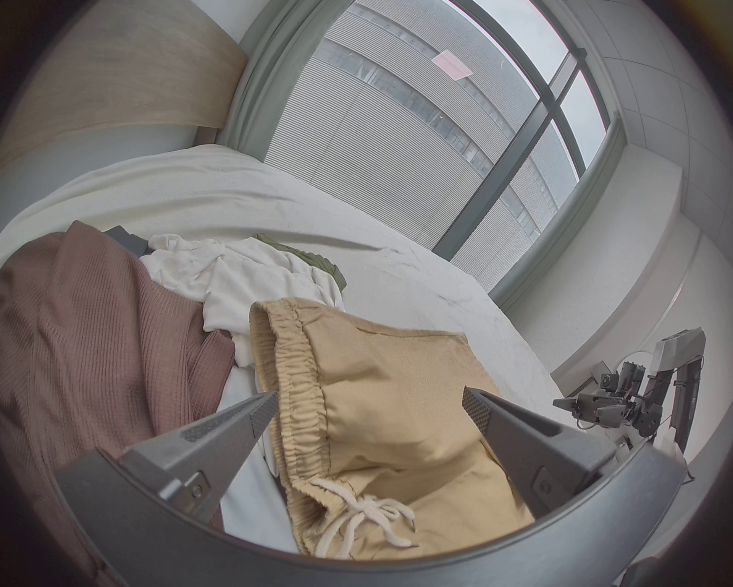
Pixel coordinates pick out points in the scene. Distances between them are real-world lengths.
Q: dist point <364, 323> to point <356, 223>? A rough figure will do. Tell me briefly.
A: Roughly 22 inches in a straight line.
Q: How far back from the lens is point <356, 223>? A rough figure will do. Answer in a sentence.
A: That's 29 inches.
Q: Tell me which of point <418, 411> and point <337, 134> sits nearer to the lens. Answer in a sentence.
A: Point <418, 411> sits closer.
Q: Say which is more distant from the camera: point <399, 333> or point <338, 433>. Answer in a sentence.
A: I think point <399, 333>.
